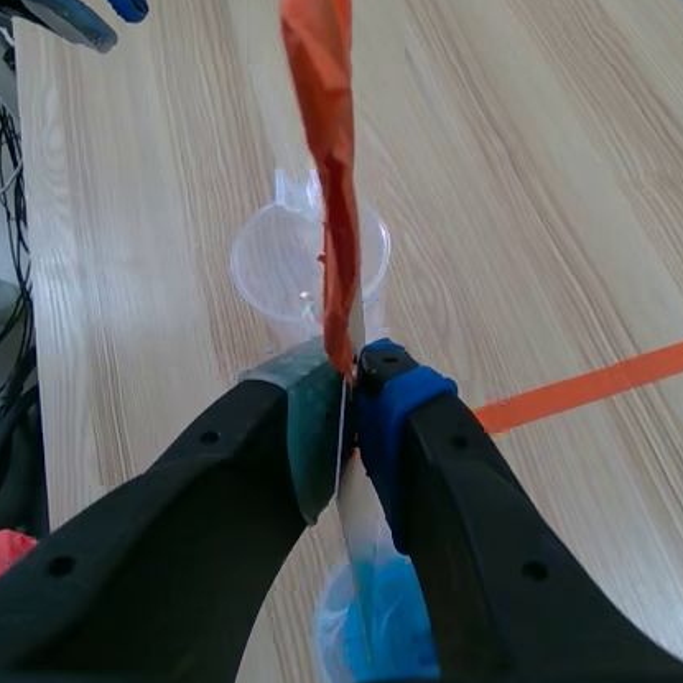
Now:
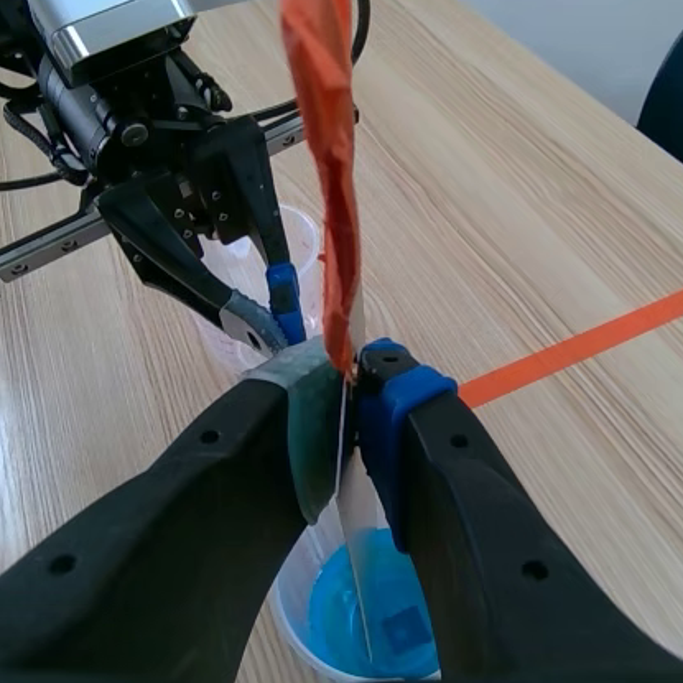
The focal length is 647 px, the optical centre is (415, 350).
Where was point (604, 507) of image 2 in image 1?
[634, 549]
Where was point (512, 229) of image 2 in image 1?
[595, 214]
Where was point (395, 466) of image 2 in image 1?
on the gripper
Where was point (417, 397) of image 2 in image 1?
on the gripper
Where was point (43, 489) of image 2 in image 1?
[118, 450]
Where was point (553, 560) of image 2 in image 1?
on the gripper
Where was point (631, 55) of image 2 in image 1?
out of view
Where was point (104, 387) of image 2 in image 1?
[172, 350]
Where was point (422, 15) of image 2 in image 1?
out of view
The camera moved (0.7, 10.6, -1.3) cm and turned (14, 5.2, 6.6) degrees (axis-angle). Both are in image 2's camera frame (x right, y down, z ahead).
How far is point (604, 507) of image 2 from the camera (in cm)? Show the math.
Same point in image 1: (634, 549)
Lens distortion: small
Corrected for the turn = (634, 549) rotated by (-14, -5.2, -6.6) degrees = (622, 704)
Parallax in y = 704 - 507 = 197 px
Pixels from centre = 704 - 350 = 354 px
Depth = (focal length · move down - pixels from centre · move ahead) / parallax = (647 · 10.6 - 354 · (-1.3)) / 197 = (6858.2 - (-460.2)) / 197 = 7318.4 / 197 = 37.1 cm
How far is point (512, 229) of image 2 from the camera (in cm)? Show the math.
Same point in image 1: (595, 214)
Lens distortion: small
Corrected for the turn = (595, 214) rotated by (-14, -5.2, -6.6) degrees = (522, 359)
Parallax in y = 359 - 229 = 130 px
Pixels from centre = 359 - 350 = 9 px
Depth = (focal length · move down - pixels from centre · move ahead) / parallax = (647 · 10.6 - 9 · (-1.3)) / 130 = (6858.2 - (-11.7)) / 130 = 6869.9 / 130 = 52.8 cm
